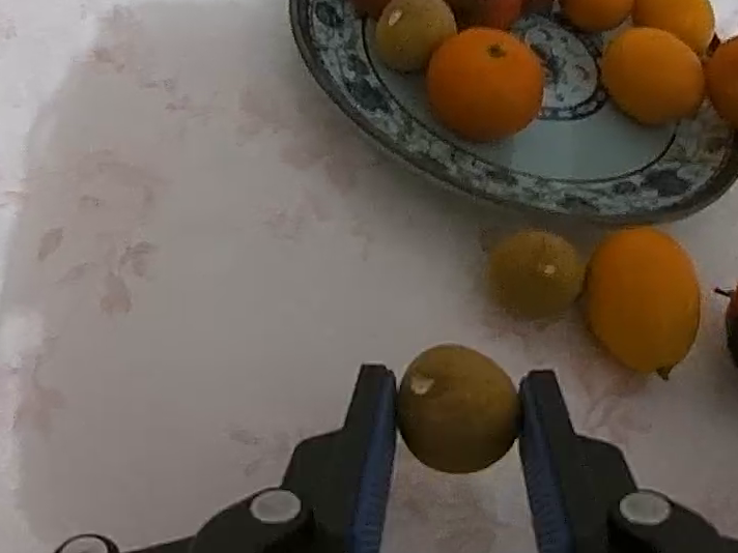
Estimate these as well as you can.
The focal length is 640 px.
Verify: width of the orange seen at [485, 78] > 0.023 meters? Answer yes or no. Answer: Yes.
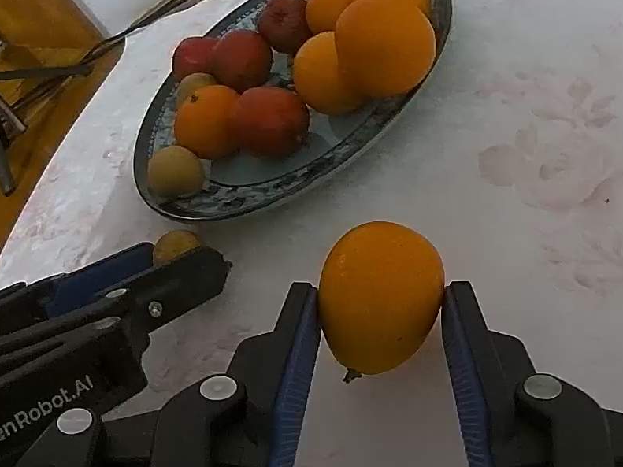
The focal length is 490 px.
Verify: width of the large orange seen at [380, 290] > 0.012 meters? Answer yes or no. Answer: Yes.
